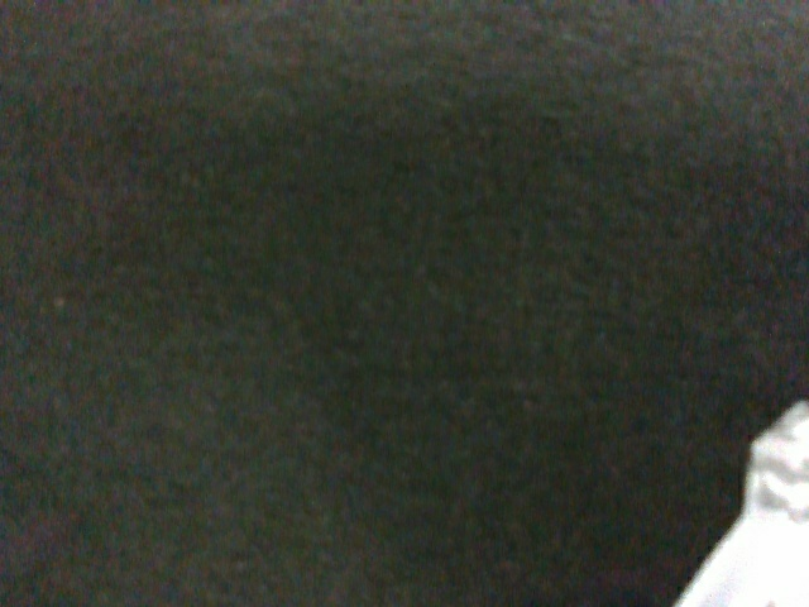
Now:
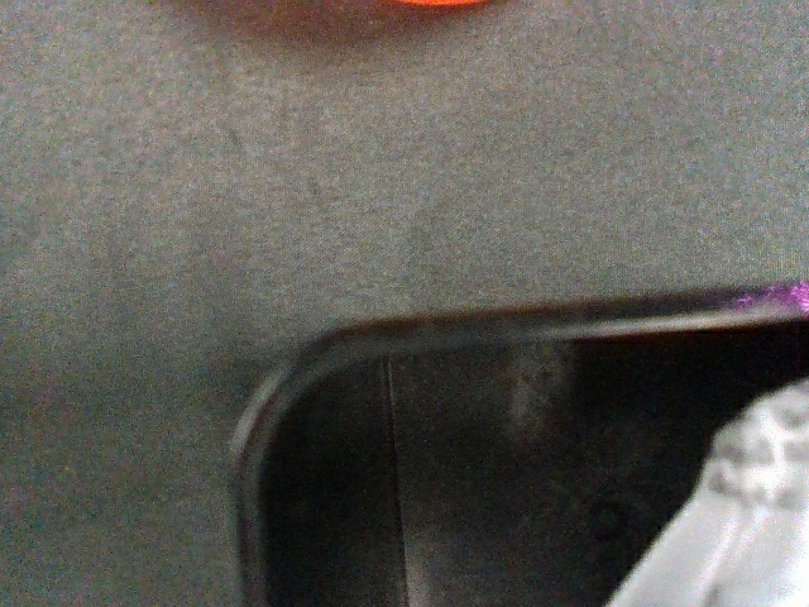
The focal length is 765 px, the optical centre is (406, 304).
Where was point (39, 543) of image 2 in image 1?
out of view
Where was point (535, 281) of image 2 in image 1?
out of view
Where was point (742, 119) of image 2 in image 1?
out of view
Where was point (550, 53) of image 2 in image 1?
out of view
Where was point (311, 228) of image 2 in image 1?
out of view
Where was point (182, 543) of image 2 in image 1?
out of view
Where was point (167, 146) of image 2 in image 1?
out of view
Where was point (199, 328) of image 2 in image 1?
out of view
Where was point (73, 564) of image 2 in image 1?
out of view
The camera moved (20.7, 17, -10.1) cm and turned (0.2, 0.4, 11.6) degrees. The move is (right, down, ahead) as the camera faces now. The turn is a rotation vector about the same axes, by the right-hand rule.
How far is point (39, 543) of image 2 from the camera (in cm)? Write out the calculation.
Same point in image 1: out of view, so can't triangulate
Depth by eye ~ 17.5 cm
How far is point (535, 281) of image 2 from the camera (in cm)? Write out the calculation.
Same point in image 1: out of view, so can't triangulate
Depth by eye ~ 17.3 cm
